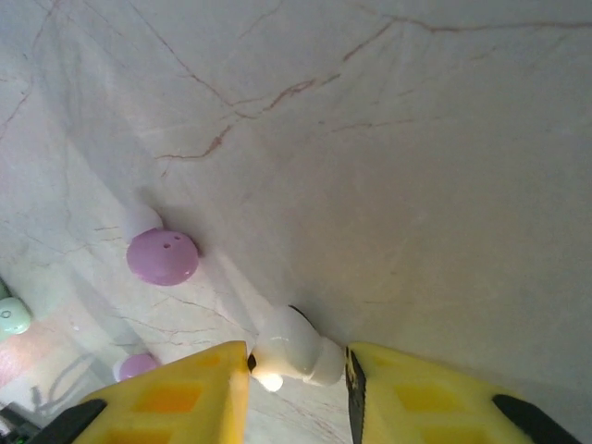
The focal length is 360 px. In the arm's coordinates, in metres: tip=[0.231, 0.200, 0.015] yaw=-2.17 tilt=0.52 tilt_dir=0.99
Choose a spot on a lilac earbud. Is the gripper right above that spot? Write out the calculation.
Lilac earbud: pixel (162, 256)
Spot straight below the gripper: (297, 360)
Offset right in the picture ≈ -0.037 m
Offset up in the picture ≈ 0.023 m
Picture right, in the arm's axes = (cos(yaw), sin(yaw)) = (cos(-2.17), sin(-2.17)) = (-0.564, -0.826)
Picture up, in the arm's axes = (-sin(yaw), cos(yaw)) = (0.826, -0.564)
Move = offset right * picture right + offset up * picture up = -0.037 * (-0.564, -0.826) + 0.023 * (0.826, -0.564) = (0.040, 0.018) m
Goal = tip + move = (0.231, 0.200) + (0.040, 0.018) = (0.271, 0.218) m
Distance to move = sqrt(0.040^2 + 0.018^2) = 0.044 m
Lined up (within 0.02 m)? 0.044 >= 0.02, so no
